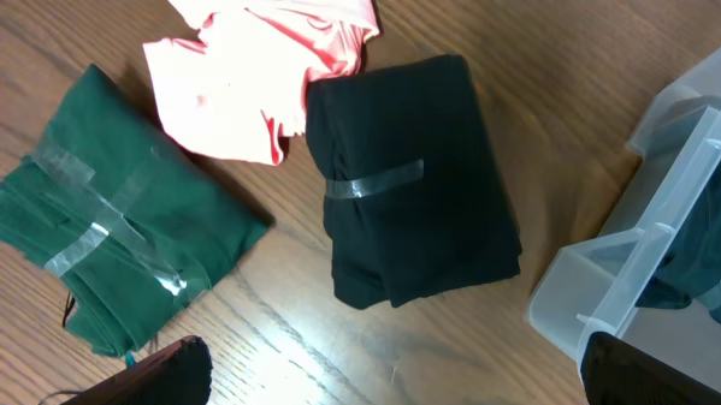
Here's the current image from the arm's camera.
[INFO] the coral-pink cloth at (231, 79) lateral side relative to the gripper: left
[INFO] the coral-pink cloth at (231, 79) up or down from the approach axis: up
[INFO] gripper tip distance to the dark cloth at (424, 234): 17.9 centimetres
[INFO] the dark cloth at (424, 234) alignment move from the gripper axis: 2.5 centimetres to the right and 5.8 centimetres down
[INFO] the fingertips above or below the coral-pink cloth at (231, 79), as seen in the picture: below
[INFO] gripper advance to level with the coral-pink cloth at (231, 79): 23.9 centimetres
